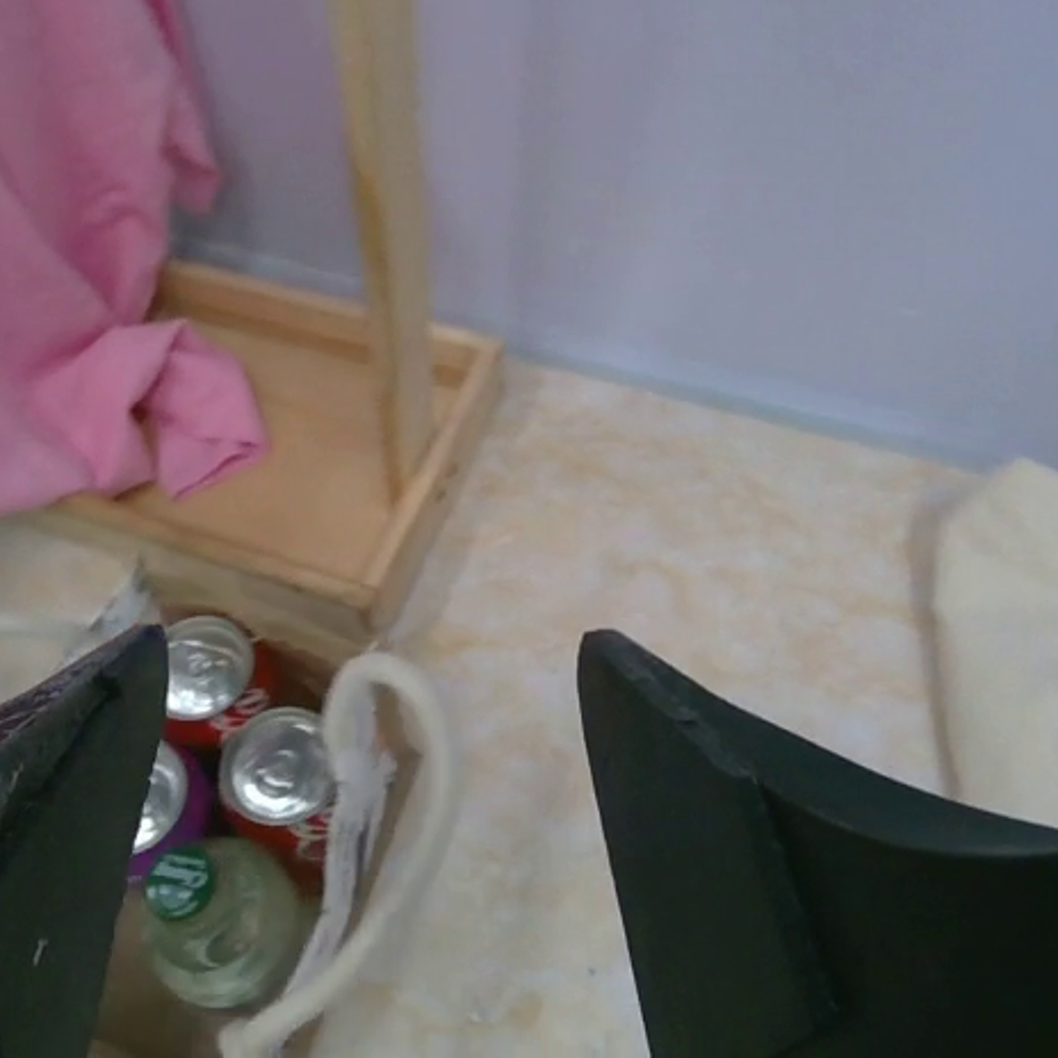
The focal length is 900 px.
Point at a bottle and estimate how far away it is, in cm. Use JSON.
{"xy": [226, 920], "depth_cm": 33.3}
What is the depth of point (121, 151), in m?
0.603
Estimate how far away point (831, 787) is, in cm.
8.1
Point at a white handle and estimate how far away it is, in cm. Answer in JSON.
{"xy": [359, 680], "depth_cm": 33.2}
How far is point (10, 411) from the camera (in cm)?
57.5
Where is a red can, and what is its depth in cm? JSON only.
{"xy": [222, 671], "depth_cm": 42.5}
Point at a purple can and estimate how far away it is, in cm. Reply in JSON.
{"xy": [181, 796], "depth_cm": 39.5}
